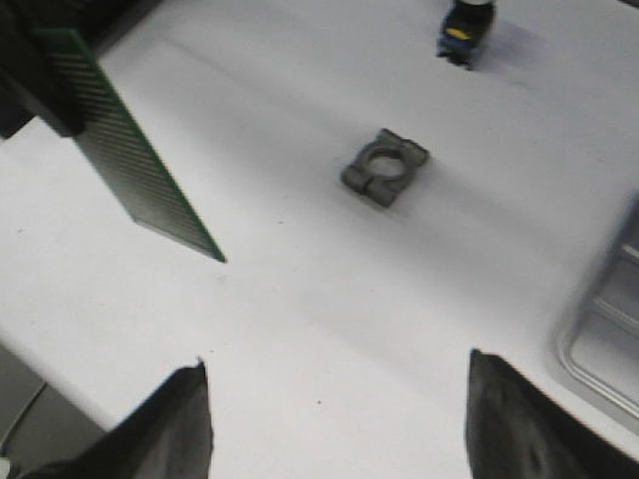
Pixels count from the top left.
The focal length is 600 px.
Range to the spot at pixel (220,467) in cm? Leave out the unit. 34.1
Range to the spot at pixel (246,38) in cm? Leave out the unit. 48.1
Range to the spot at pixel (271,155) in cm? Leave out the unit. 43.2
